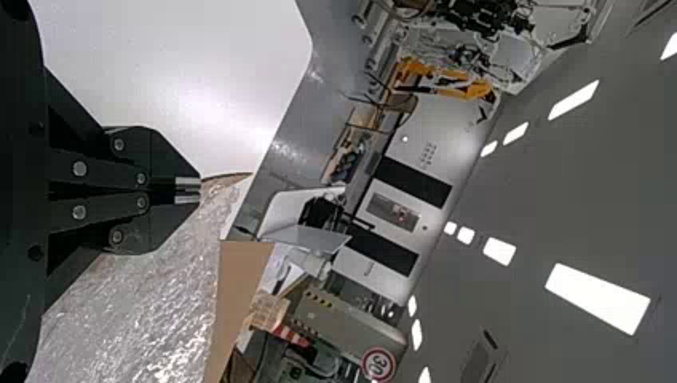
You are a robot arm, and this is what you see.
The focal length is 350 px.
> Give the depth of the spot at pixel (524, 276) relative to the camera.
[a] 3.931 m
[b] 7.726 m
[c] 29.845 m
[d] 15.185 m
[a] 3.931 m
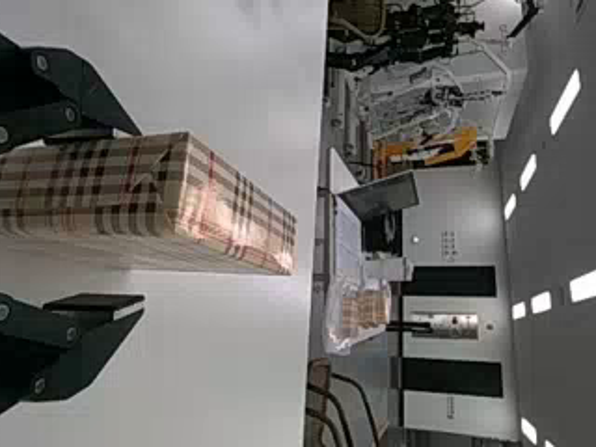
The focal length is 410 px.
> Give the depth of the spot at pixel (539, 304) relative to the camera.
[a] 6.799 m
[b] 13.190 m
[a] 6.799 m
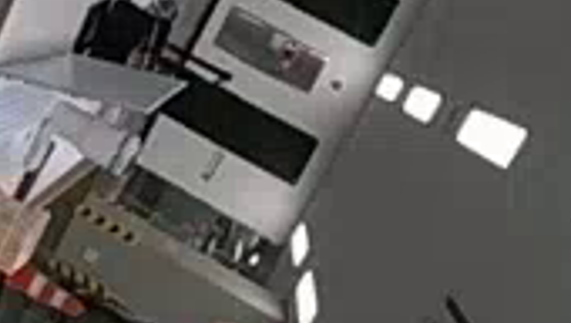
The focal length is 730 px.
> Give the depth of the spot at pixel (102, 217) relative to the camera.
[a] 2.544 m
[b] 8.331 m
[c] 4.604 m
[b] 8.331 m
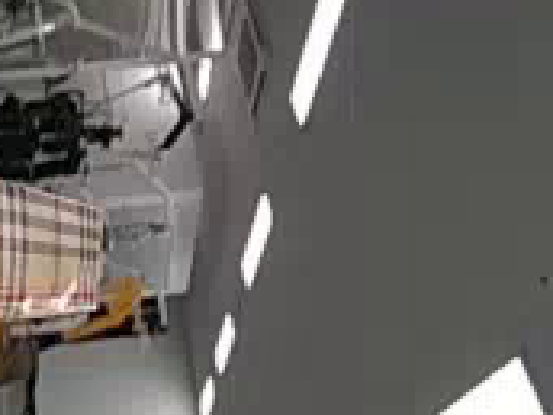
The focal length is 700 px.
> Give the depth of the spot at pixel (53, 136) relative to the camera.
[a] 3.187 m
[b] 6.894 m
[a] 3.187 m
